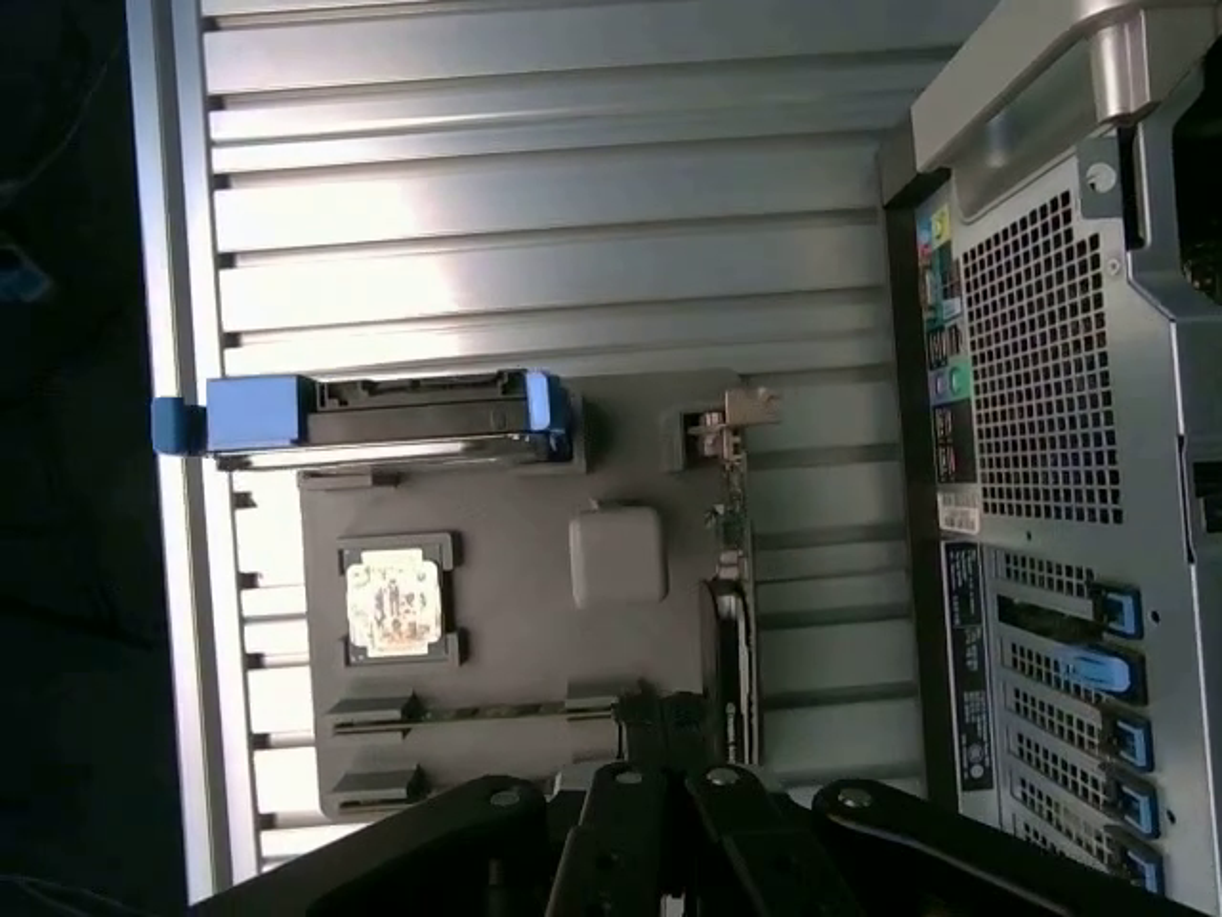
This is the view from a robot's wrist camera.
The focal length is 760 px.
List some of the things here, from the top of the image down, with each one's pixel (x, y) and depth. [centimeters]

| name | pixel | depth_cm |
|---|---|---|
| silver computer case | [1058, 191] | 24.9 |
| computer processor chip | [394, 606] | 34.9 |

